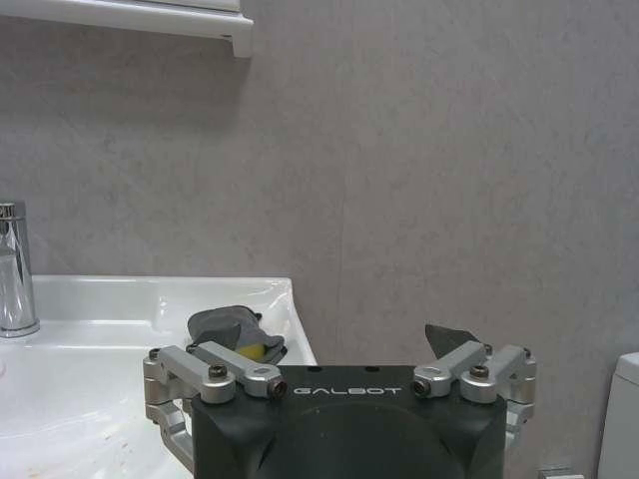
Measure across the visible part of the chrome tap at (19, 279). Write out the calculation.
Actual span ≈ 19.3 cm
Edges: (19, 202), (19, 335)
Span in the image = 335 - 202 = 133 px
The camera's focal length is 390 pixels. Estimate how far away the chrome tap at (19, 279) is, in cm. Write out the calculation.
Depth = focal length × actual span / span in the image = 390 × 19.3 / 133 = 56.6 cm
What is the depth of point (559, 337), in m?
0.800
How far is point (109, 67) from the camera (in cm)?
60.3
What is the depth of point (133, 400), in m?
0.528
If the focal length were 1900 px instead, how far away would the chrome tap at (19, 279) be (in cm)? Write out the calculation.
Depth = focal length × actual span / span in the image = 1900 × 19.3 / 133 = 275.7 cm
